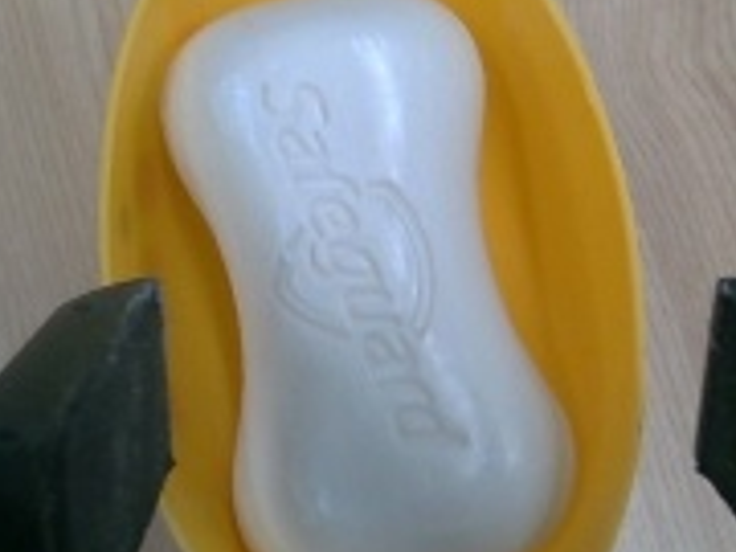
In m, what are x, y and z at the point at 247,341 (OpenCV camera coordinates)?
(-0.018, 0.010, 0.130)

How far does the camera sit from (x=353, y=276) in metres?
0.125

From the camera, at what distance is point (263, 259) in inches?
4.99

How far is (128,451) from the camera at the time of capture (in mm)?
84

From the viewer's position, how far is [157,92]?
0.139 metres

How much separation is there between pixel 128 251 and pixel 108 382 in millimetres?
50

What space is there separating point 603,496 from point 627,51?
0.344 ft

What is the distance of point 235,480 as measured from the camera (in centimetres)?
13.0

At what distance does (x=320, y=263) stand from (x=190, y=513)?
0.041 meters

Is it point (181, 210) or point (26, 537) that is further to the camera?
point (181, 210)

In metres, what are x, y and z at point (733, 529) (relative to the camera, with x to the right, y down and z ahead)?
(0.073, 0.050, 0.175)

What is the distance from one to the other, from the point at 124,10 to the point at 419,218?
0.099 m

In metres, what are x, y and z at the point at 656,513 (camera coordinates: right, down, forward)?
(0.057, 0.047, 0.175)

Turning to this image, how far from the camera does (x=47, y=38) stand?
0.190m

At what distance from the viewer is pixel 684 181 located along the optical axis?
187 millimetres

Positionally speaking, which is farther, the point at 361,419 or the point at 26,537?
the point at 361,419

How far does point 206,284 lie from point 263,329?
0.45 inches

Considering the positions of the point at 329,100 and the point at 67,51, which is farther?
the point at 67,51

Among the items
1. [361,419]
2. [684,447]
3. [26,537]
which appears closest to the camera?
[26,537]

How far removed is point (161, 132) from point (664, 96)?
0.110 m

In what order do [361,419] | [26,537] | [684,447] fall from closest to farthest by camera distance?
1. [26,537]
2. [361,419]
3. [684,447]

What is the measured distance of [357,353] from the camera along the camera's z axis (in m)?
0.123

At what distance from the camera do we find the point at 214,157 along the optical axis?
0.130 metres
